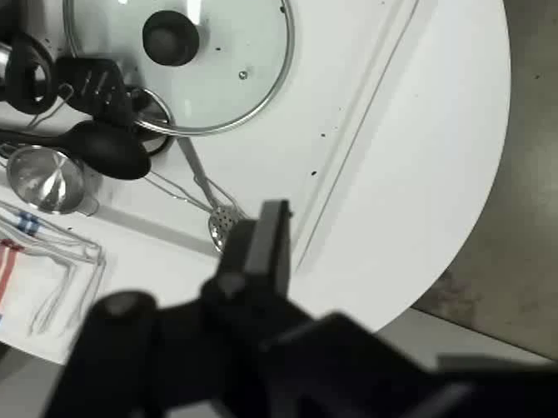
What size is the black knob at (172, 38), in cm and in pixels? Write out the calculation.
Actual size ≈ 5.6 cm
Edges: (142, 38), (199, 38)
Size in the image = 199 - 142 = 57 px
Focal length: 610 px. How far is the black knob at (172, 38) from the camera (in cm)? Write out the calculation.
Depth = focal length × actual size / size in the image = 610 × 5.6 / 57 = 59.9 cm
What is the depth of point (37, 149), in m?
0.69
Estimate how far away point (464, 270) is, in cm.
171.9
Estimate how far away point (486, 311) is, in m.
1.78
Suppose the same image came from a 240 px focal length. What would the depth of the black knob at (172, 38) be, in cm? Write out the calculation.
Depth = focal length × actual size / size in the image = 240 × 5.6 / 57 = 23.6 cm
